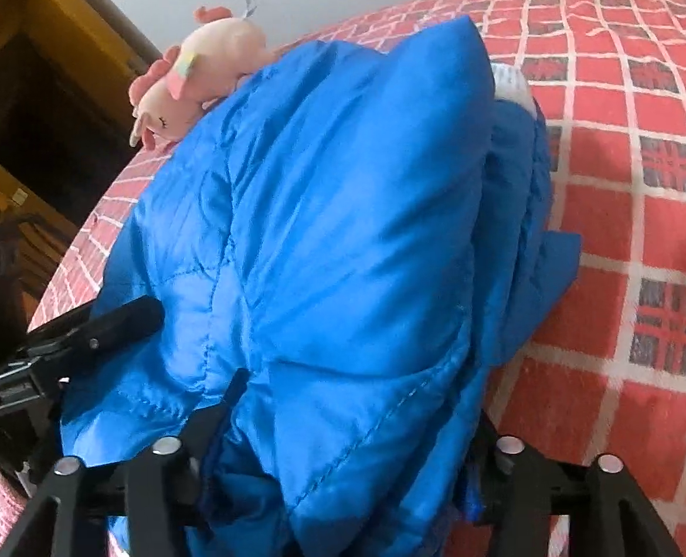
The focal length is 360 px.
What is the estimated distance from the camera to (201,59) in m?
0.492

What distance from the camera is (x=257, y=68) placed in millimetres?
541

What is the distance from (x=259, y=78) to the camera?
6.52 inches

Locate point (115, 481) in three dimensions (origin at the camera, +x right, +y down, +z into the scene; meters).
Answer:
(-0.054, 0.048, 0.063)

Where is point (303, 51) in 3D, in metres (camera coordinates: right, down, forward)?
(-0.020, -0.117, 0.158)

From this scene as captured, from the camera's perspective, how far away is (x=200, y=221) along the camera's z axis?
144 mm

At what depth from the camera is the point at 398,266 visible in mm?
74

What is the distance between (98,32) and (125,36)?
0.149 m

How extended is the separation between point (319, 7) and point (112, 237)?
0.915 meters

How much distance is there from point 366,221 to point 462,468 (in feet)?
0.209

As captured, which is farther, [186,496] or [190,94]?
[190,94]

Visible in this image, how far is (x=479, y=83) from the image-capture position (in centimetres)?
7.5

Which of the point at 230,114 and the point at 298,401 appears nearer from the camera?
the point at 298,401

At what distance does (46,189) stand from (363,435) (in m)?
2.702

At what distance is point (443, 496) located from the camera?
2.80 inches

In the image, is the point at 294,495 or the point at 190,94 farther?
the point at 190,94

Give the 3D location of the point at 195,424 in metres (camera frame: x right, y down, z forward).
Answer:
(-0.039, 0.038, 0.083)

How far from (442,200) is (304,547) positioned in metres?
0.085

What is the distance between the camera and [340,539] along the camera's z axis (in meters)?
0.067

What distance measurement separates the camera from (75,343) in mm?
130

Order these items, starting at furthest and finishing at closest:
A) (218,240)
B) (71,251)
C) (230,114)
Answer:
(71,251), (230,114), (218,240)

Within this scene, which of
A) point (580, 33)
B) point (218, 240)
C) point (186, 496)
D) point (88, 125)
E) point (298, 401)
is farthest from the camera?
point (88, 125)

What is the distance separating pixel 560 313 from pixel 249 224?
13.5 cm
